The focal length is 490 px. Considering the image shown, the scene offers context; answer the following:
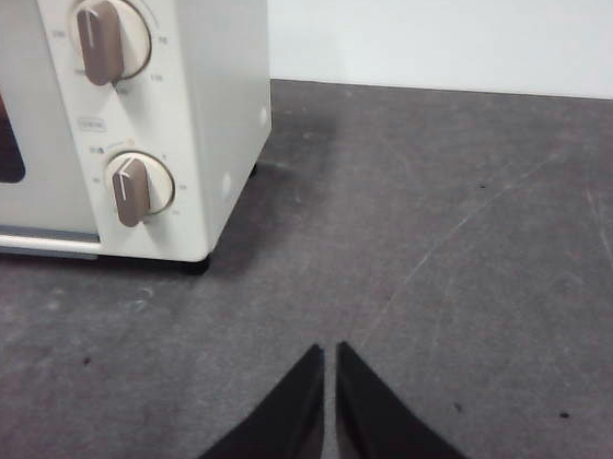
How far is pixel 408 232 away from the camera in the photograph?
37.7 cm

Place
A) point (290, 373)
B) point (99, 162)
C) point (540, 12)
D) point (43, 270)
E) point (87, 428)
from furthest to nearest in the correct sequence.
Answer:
point (540, 12)
point (43, 270)
point (99, 162)
point (87, 428)
point (290, 373)

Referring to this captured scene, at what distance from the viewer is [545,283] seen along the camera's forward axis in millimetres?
326

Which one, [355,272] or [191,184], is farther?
[355,272]

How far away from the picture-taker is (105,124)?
251 millimetres

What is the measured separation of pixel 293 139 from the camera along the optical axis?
522 mm

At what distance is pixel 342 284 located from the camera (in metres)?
0.322

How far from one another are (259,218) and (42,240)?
0.150 meters

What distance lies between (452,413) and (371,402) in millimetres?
174

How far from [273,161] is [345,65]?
26.5 cm

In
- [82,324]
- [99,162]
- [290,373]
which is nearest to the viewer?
[290,373]

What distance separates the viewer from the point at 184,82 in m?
0.235

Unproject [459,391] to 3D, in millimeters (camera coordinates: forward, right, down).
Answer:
(251, 79, 84)

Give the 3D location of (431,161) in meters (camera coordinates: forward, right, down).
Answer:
(0.484, 0.124, -0.068)

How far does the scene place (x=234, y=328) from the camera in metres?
0.287

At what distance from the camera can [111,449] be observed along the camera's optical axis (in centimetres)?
22.4

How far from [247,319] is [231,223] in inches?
4.22

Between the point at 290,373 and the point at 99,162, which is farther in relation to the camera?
the point at 99,162

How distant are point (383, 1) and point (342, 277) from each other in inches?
17.28

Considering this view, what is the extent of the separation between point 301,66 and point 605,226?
17.33 inches

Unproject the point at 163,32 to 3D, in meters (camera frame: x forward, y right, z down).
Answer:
(0.223, -0.063, -0.087)

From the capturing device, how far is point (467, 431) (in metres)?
0.232

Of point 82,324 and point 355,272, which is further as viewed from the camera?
point 355,272
